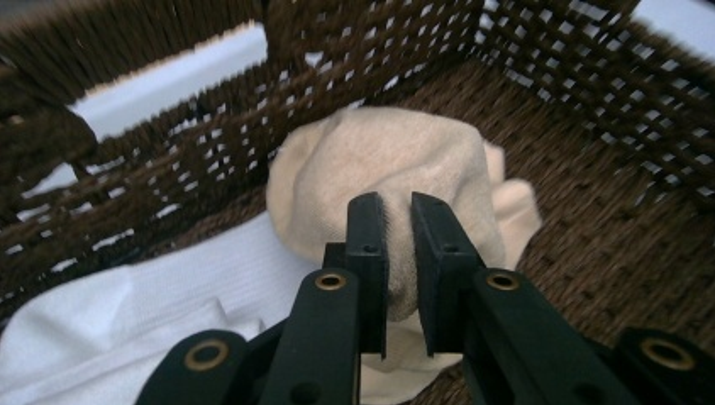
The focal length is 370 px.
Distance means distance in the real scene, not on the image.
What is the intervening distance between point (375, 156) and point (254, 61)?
72mm

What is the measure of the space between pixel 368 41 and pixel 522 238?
0.404 ft

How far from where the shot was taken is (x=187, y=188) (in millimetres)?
180

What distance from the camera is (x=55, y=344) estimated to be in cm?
14.7

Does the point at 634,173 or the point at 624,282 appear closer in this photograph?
the point at 624,282

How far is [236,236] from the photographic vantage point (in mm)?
178

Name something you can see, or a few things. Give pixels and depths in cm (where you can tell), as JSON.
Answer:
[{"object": "white sock", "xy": [126, 312], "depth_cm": 16.0}, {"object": "beige sock", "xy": [397, 153]}]

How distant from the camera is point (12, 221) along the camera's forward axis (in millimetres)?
135

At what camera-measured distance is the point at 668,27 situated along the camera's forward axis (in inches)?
12.81

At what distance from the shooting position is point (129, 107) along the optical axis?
0.468ft

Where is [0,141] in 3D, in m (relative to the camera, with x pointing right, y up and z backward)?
(-0.115, 0.020, -0.119)

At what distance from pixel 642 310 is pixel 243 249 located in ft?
0.622

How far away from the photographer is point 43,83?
0.376 feet

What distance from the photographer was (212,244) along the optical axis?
17.6 centimetres

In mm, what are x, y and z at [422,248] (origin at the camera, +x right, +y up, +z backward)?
(16, -11, -90)

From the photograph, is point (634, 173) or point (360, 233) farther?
point (634, 173)

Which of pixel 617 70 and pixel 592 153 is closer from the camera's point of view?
pixel 617 70

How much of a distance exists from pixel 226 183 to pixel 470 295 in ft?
0.507
